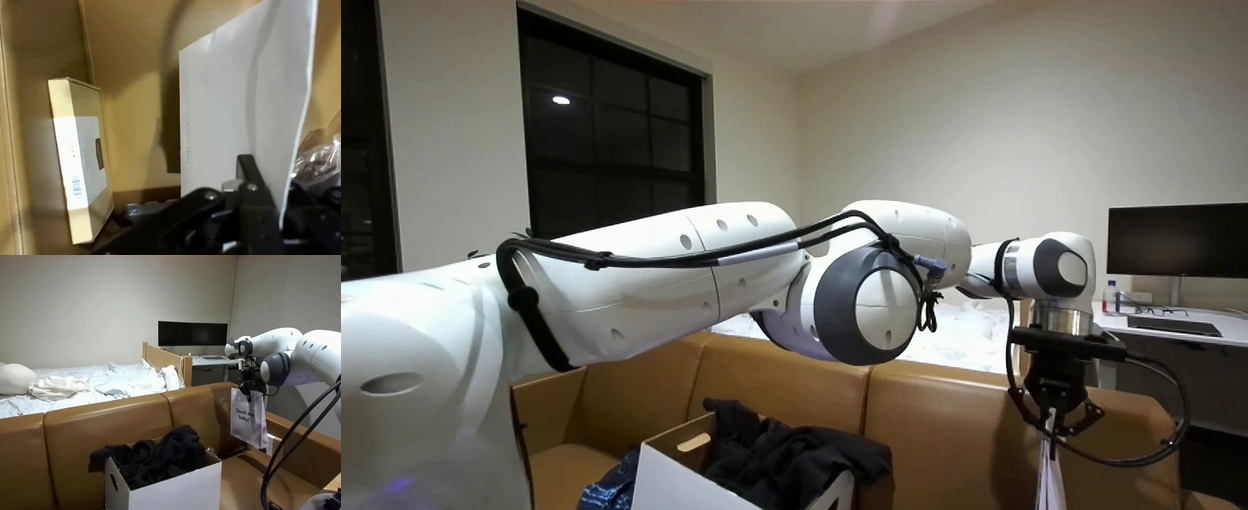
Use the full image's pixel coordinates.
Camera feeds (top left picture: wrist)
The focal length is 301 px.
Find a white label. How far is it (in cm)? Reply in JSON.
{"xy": [86, 159], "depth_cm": 42.9}
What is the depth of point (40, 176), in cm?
34.4
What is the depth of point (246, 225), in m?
0.096
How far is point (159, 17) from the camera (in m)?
0.553
